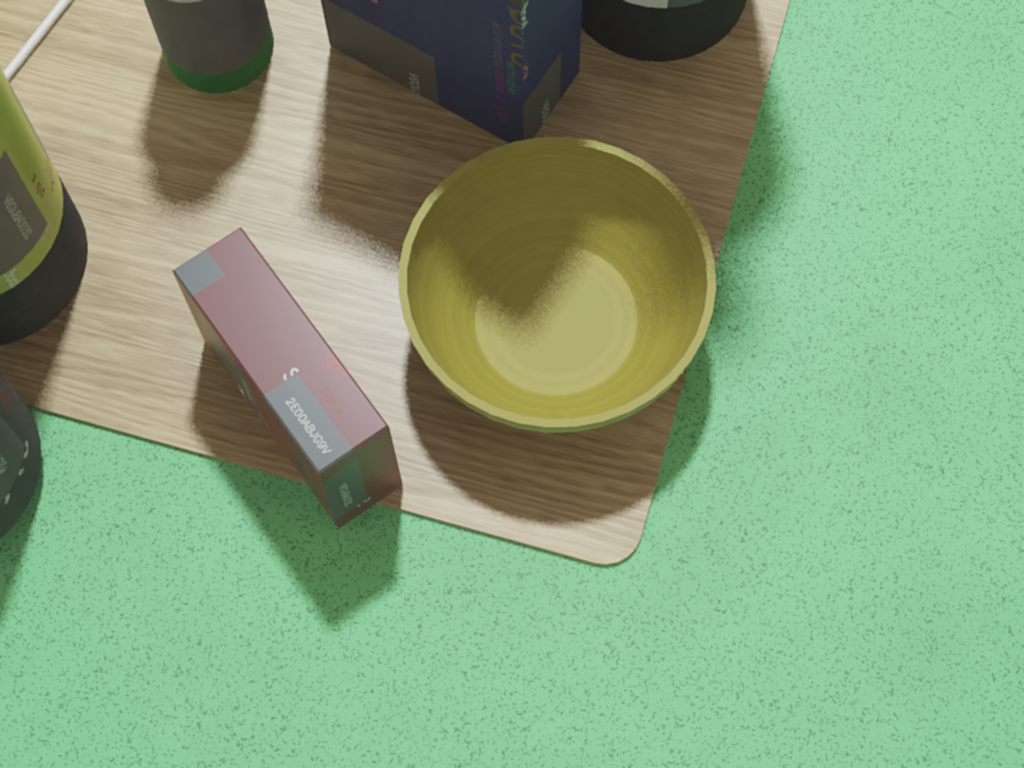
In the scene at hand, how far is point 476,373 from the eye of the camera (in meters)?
0.677

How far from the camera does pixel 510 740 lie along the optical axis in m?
0.641

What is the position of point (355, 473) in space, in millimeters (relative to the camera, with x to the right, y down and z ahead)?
(-54, 31, 628)

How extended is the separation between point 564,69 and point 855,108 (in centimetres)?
11.9

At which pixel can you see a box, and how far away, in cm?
(290, 377), 61.8 cm

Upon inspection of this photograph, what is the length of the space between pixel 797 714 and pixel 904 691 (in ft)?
0.128

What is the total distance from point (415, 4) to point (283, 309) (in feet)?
0.417

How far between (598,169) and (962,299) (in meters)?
0.149

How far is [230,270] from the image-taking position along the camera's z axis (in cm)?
63.2

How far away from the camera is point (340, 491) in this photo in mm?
634

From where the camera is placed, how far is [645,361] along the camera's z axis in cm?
67.7

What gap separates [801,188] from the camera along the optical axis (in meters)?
0.716

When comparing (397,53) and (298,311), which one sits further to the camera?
(397,53)

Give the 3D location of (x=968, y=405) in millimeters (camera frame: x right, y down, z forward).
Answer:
(171, 8, 683)

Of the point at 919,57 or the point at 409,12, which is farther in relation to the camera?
the point at 919,57

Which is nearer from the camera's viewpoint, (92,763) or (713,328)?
(92,763)

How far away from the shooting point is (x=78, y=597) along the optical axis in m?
0.662

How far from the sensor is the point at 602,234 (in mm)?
697
